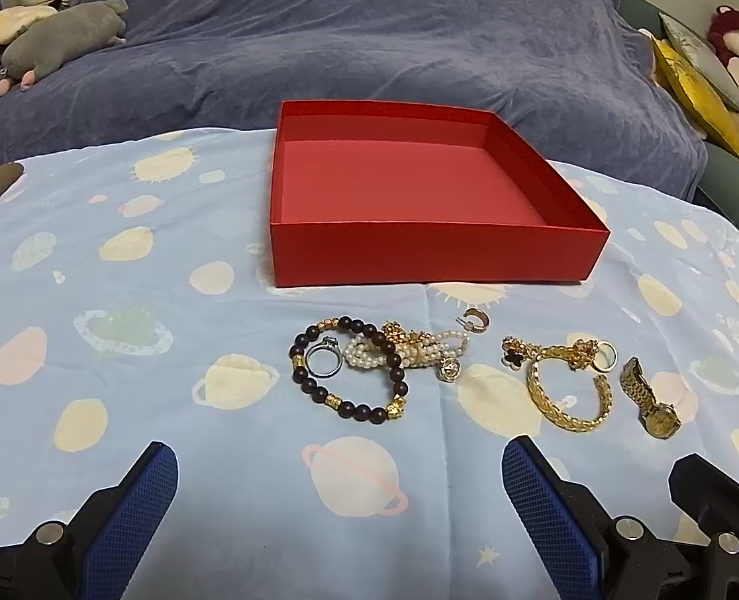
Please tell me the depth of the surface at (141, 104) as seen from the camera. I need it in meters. 0.744 meters
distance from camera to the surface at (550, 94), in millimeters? 844 millimeters
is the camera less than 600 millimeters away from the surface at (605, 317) Yes
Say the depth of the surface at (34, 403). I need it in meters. 0.170 meters
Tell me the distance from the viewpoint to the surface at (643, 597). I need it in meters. 0.044 meters
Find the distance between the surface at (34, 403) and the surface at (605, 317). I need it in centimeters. 39.1 centimeters
